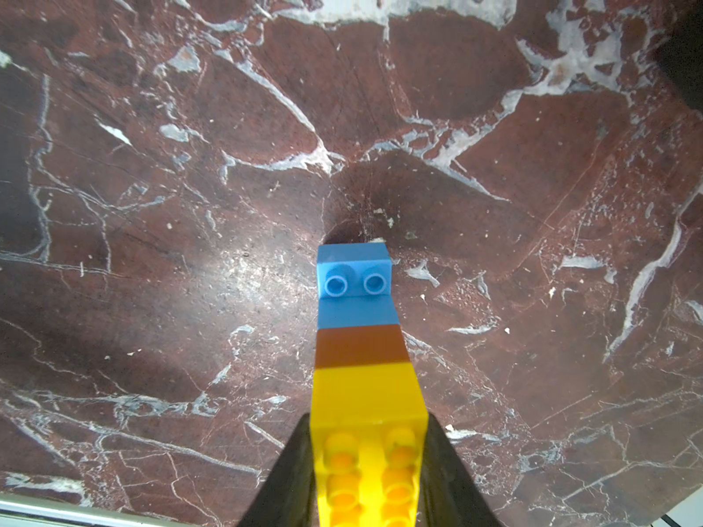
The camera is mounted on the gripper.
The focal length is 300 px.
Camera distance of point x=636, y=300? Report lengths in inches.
8.4 inches
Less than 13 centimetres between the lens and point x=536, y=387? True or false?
False
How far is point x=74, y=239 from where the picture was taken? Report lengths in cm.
17.2 centimetres
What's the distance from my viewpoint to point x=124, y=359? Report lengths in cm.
20.7 centimetres
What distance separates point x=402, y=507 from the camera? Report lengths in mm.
89 millimetres
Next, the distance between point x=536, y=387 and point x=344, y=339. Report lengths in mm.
226 millimetres
